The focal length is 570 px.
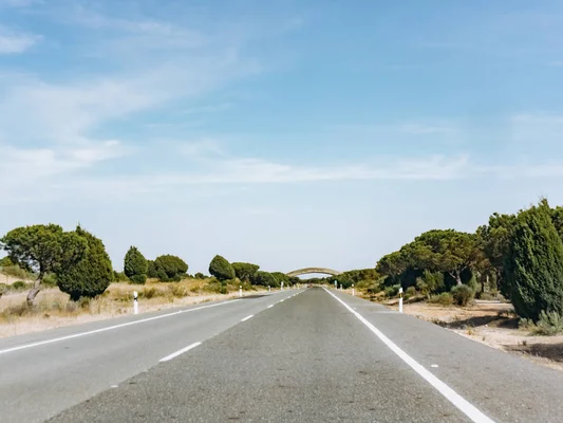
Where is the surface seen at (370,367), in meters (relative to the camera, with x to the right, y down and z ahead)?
(1.48, 2.59, 9.45)

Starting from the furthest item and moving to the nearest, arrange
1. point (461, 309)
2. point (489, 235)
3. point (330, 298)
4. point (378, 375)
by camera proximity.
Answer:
point (330, 298) → point (461, 309) → point (489, 235) → point (378, 375)

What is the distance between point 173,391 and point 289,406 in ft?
5.68

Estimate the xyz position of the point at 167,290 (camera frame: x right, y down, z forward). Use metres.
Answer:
(-11.33, 7.82, 56.47)

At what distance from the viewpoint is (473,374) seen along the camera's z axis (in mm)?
8687

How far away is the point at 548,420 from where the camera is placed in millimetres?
5715

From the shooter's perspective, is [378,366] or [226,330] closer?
[378,366]

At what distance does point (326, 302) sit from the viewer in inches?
1444

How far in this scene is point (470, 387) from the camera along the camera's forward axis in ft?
24.9

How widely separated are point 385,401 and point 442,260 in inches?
1626

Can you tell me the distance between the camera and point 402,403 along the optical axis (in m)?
6.57

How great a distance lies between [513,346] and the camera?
15.3 meters

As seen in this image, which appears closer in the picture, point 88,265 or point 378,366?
point 378,366

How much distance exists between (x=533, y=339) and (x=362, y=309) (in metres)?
12.4

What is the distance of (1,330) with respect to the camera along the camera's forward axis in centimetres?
1879

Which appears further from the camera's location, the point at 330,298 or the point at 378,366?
the point at 330,298

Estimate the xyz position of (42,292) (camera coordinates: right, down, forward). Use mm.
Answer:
(-21093, 7144, 50278)

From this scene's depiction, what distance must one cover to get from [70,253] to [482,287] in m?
35.7

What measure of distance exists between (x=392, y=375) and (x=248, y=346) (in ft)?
15.2

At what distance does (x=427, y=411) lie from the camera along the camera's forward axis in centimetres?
611

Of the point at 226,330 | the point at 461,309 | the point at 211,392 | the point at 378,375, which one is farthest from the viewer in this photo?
the point at 461,309

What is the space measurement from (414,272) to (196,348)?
5019cm

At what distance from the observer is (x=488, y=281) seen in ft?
198
